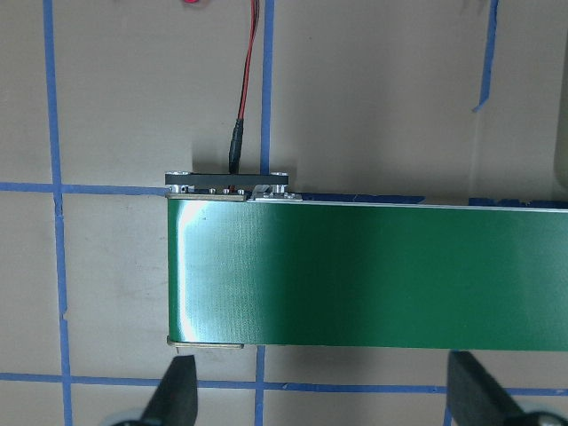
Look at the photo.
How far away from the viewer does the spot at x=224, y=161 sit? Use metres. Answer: The camera is 0.470 metres from the spot at x=224, y=161.
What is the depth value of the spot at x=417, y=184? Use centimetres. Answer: About 47.6 centimetres from the camera.
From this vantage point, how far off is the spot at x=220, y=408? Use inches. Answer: 20.4 inches, roughly.
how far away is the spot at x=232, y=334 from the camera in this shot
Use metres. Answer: 0.423 metres, roughly.
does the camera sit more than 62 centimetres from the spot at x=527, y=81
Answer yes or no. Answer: no
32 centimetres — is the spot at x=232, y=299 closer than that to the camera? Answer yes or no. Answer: no
